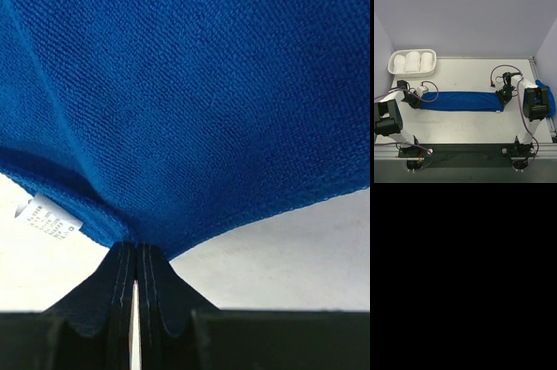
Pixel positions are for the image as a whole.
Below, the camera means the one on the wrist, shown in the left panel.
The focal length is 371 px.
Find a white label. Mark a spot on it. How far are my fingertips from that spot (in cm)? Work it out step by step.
Where the fingertips would meet: at (129, 246), depth ≈ 14.9 cm
White label: at (50, 222), depth ≈ 16.7 cm
Ahead = object depth - fingertip depth = 16.7 - 14.9 = 1.8 cm
Right of the fingertips ≈ -3.6 cm
Down from the fingertips ≈ -0.9 cm
Total distance = √(ahead² + right² + down²) = √(1.8² + (-3.6)² + (-0.9)²) = 4.1 cm
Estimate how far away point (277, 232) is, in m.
0.15
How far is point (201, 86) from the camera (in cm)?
10.9
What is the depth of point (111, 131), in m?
0.12
